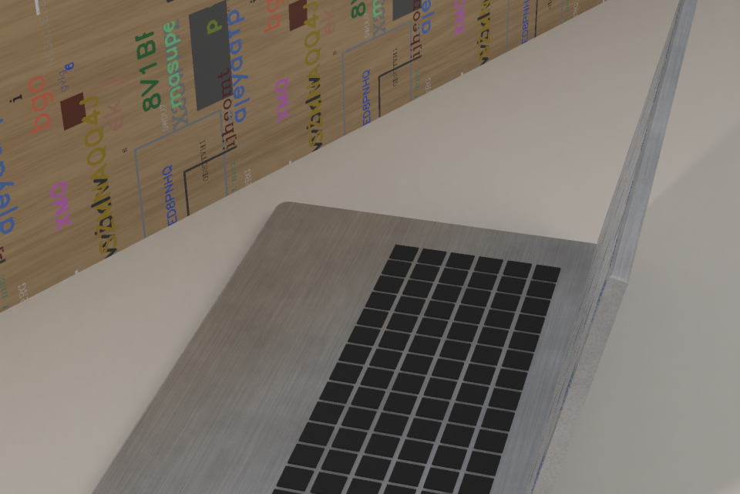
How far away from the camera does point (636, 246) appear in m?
0.615

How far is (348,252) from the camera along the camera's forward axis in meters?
0.981

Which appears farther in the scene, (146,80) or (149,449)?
(146,80)

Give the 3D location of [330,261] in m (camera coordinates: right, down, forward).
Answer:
(-0.026, 0.009, 0.972)

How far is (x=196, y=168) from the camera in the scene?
1034 mm

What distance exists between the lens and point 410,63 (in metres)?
1.168

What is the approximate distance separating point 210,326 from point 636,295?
27.4 centimetres

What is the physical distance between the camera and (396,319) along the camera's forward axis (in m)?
0.915

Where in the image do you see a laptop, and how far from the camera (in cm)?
(398, 349), 89.0 cm

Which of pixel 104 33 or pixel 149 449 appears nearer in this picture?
pixel 149 449

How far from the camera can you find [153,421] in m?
0.838

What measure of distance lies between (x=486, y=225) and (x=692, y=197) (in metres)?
0.153

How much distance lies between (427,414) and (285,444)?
0.083 meters

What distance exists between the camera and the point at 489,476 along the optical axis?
0.795 meters

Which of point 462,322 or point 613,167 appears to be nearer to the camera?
point 462,322

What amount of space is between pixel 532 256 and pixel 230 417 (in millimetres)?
246

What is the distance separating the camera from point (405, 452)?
31.90 inches

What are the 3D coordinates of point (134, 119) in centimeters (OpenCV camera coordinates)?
(-15.5, -8.4, 97.3)
